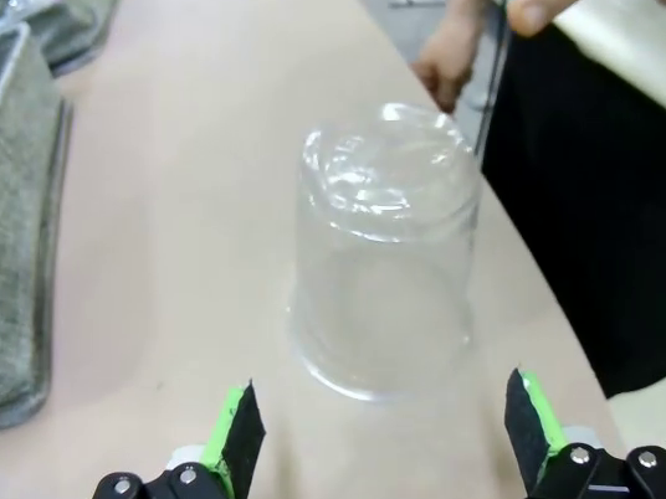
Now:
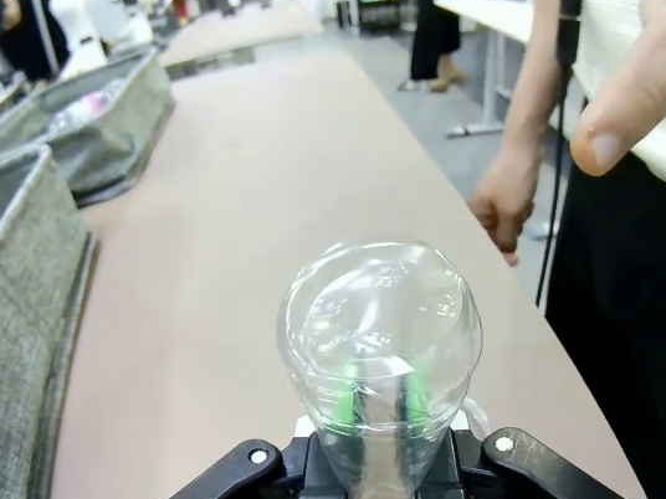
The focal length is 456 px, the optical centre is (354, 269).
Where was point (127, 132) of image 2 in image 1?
[90, 7]
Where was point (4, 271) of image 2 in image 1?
[3, 133]
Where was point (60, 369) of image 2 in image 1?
[50, 217]
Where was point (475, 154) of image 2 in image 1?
[419, 23]
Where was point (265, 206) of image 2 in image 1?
[225, 64]
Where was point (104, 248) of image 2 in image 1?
[77, 112]
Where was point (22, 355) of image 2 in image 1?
[22, 205]
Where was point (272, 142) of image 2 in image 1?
[228, 8]
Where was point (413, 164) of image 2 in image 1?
[359, 28]
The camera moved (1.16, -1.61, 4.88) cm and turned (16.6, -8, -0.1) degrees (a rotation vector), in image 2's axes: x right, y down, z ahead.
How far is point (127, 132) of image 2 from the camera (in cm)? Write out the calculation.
Match in image 1: (90, 7)
Lens distortion: too large to triangulate
Depth: about 39.7 cm
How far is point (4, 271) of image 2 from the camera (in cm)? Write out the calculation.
Match in image 1: (3, 133)
Lens distortion: too large to triangulate
Depth: about 18.9 cm
